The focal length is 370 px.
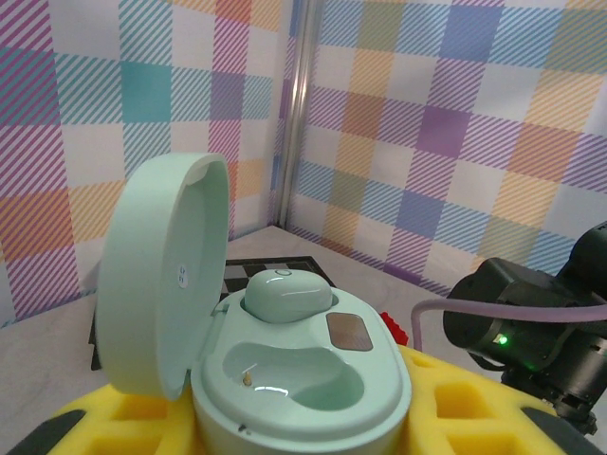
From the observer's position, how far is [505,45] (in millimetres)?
640

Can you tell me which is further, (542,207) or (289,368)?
(542,207)

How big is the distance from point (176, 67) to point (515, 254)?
698mm

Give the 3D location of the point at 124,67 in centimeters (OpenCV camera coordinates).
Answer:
(-25.2, -23.4, 53.6)

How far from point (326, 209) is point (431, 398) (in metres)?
0.869

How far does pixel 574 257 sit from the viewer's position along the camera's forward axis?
11.22 inches

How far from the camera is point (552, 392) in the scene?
10.61 inches

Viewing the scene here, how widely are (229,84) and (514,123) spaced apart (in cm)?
52.9

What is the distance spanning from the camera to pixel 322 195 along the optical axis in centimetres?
92.3

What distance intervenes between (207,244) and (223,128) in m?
0.683

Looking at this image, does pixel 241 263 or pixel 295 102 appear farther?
pixel 295 102

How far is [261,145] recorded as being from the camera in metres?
0.854

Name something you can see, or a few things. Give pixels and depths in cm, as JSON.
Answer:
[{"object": "mint charging case", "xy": [303, 379], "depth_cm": 6.7}, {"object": "lid", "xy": [161, 275], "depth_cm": 5.1}]

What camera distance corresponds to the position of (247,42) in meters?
0.711

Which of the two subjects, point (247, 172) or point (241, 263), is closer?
point (241, 263)

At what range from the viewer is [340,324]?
7.9 centimetres

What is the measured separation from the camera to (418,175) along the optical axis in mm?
779

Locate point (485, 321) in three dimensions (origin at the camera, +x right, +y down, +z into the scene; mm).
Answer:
(126, 63, 249)
